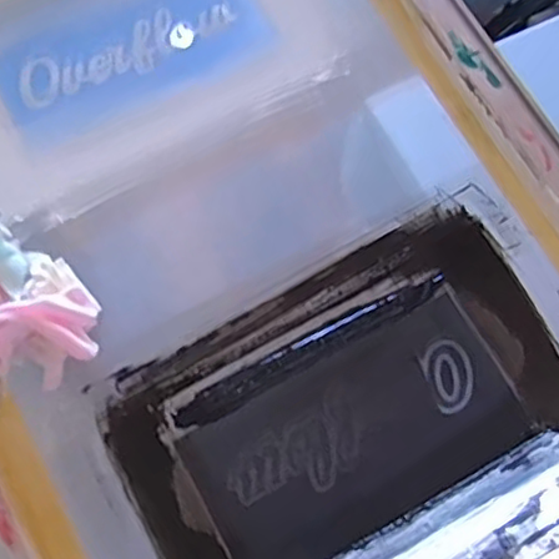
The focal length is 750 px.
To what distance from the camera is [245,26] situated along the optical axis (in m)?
0.672

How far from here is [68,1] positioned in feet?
2.241

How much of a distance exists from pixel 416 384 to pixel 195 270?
0.648 ft

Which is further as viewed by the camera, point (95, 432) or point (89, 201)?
point (89, 201)

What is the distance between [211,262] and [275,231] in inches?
2.30

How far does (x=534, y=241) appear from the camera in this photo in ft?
1.947

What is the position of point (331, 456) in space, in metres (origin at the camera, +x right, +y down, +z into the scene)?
(0.038, 0.130, 0.546)

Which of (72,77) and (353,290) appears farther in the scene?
(72,77)

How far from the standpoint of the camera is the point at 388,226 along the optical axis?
602 mm

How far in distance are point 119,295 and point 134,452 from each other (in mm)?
121

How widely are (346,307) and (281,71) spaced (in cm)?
22.0

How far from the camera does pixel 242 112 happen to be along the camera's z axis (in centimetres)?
64.8

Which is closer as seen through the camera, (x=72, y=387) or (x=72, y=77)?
(x=72, y=387)

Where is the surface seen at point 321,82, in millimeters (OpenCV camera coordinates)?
(37, -169, 648)

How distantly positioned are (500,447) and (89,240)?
1.163ft

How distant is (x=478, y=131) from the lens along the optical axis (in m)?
0.627

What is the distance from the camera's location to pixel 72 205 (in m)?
0.619

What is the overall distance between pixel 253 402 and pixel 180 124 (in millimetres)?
247

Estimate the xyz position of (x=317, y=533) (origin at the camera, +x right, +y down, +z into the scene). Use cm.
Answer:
(2.7, 18.1, 52.8)

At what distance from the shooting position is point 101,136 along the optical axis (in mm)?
644

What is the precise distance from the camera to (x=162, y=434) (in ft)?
1.804
